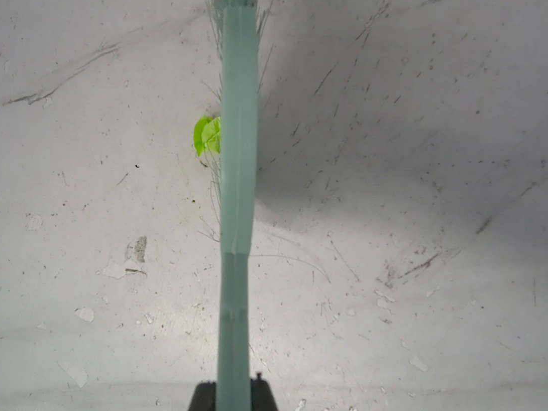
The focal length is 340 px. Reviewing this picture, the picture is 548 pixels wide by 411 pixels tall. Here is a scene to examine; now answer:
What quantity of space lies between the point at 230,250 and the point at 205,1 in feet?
0.663

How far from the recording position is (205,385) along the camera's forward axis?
87 millimetres

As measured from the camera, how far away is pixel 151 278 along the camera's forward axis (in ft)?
0.781

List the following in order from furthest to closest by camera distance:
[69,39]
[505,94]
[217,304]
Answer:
[69,39] → [217,304] → [505,94]

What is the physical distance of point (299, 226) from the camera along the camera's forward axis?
219mm

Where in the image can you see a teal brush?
(238, 122)

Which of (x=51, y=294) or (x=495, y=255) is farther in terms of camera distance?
(x=51, y=294)

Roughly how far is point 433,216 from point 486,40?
9.2 cm

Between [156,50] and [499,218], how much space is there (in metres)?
0.235

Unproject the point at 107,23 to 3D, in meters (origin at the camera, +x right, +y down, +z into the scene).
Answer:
(-0.129, -0.131, 0.245)

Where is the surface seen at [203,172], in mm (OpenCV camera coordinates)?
(-50, -21, 230)

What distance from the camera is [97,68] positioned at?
0.810 ft

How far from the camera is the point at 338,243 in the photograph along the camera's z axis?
21.4 centimetres

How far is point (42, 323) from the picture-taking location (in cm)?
25.6

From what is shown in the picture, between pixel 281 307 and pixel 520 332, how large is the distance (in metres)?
0.126

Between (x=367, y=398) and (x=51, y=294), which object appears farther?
(x=51, y=294)

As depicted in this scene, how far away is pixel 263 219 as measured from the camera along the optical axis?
22.3 cm

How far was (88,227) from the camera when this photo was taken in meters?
0.248
